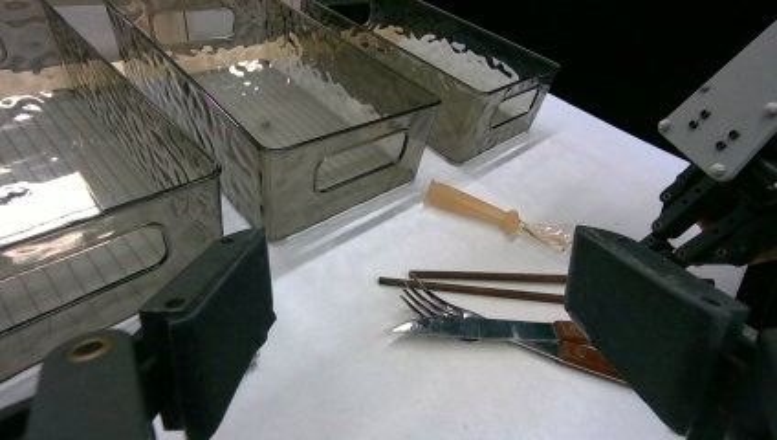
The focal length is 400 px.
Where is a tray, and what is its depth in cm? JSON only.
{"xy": [312, 120], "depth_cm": 38.9}
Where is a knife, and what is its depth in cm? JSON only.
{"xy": [558, 340], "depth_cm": 24.5}
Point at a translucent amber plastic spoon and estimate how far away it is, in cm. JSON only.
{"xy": [446, 197], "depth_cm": 32.3}
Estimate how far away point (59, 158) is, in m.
0.28
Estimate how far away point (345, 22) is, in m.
0.41
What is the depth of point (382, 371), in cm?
21.8
